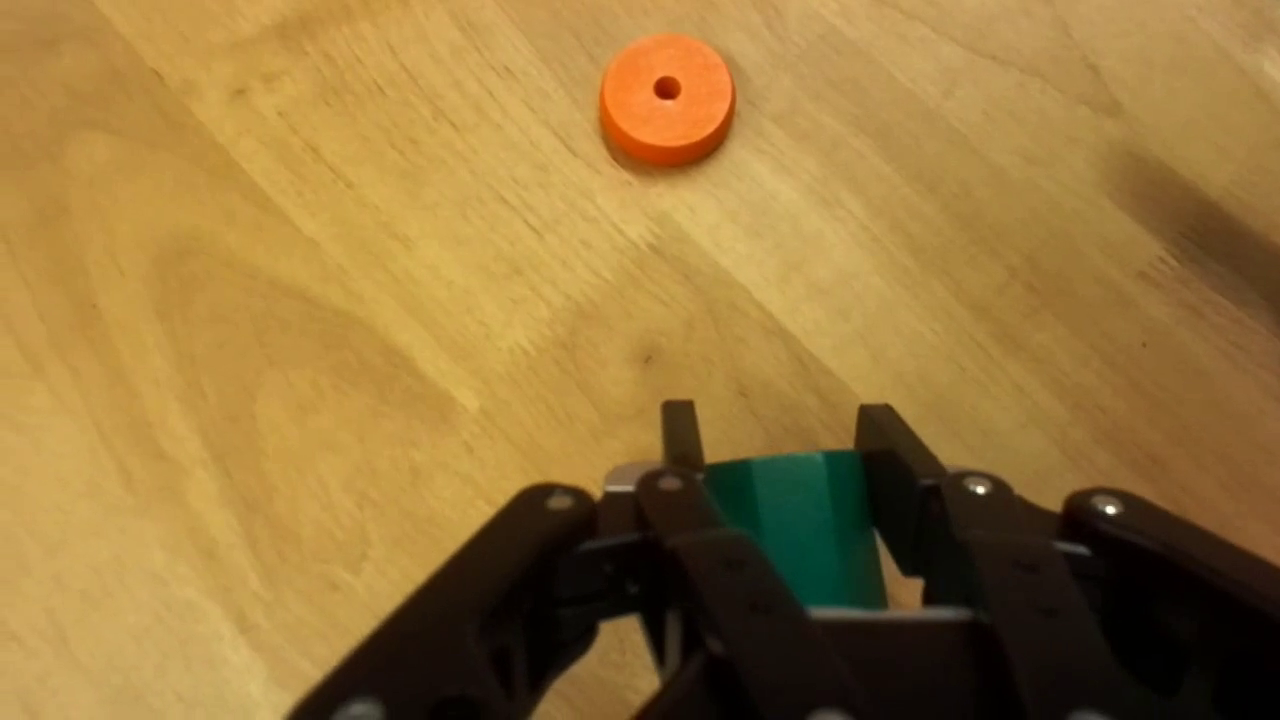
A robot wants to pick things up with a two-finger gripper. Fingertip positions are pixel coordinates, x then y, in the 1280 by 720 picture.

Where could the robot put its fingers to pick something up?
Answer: [[563, 104], [771, 110]]

